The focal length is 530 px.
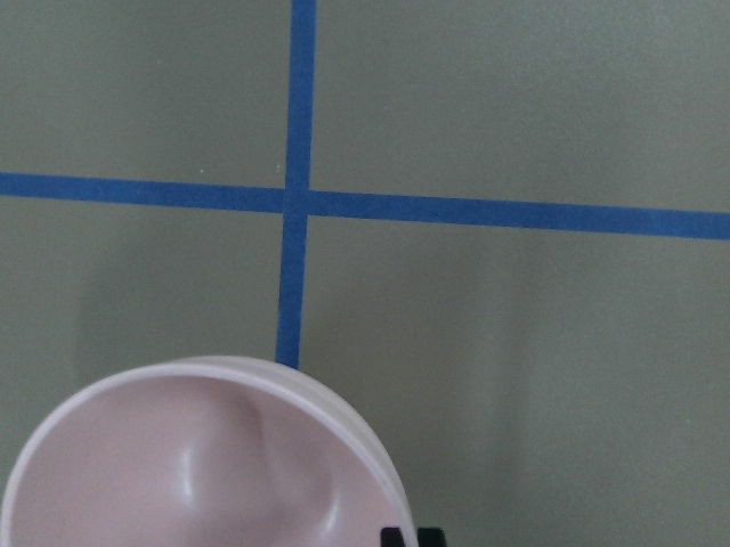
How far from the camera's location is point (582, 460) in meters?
0.203

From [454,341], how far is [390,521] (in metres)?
0.070

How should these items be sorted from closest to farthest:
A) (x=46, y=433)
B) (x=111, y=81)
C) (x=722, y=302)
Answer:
1. (x=46, y=433)
2. (x=722, y=302)
3. (x=111, y=81)

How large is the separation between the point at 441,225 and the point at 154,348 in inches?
5.13

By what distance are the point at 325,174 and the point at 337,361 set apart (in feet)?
0.247

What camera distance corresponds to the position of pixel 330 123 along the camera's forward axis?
20.8cm

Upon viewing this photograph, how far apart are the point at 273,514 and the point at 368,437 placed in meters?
0.053

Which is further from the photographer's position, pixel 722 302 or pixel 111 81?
pixel 111 81

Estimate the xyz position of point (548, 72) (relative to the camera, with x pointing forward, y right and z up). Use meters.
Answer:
(0.197, 0.069, 0.075)

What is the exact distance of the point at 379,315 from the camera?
0.210 meters

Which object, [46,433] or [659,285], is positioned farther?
[659,285]

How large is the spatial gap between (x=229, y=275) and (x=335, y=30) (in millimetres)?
106

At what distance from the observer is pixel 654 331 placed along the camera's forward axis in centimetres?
19.8

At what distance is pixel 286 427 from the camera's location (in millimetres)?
202

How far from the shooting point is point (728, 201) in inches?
7.57

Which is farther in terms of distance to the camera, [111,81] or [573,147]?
[111,81]

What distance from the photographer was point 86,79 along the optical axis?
0.720 ft

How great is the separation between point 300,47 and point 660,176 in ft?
0.479

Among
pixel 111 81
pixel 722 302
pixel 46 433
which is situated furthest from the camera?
pixel 111 81

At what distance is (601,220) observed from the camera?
0.650 ft

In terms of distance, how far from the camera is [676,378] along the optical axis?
198mm

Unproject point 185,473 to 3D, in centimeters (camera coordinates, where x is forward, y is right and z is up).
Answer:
(20.1, -6.9, -7.7)

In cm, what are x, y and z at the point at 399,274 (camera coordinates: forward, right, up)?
(20.8, 1.4, -0.1)
